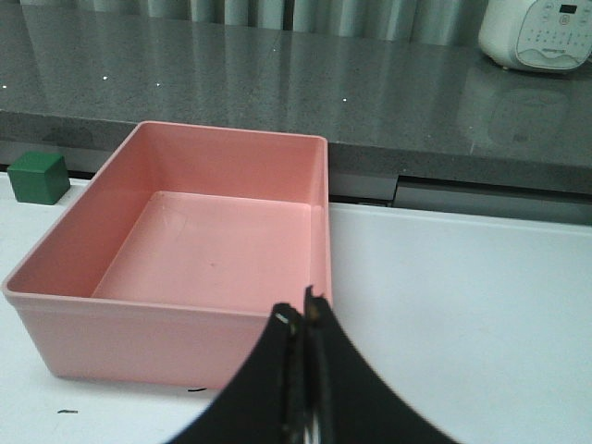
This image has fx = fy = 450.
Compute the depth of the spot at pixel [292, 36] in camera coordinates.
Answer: 106.2 cm, roughly.
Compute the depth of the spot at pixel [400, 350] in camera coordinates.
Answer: 43.6 cm, roughly.
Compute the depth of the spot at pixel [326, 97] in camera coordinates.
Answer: 74.1 cm, roughly.
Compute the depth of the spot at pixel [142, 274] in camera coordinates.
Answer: 48.7 cm, roughly.
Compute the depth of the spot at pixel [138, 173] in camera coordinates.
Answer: 56.4 cm, roughly.
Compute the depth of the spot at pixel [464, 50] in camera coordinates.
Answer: 106.3 cm, roughly.
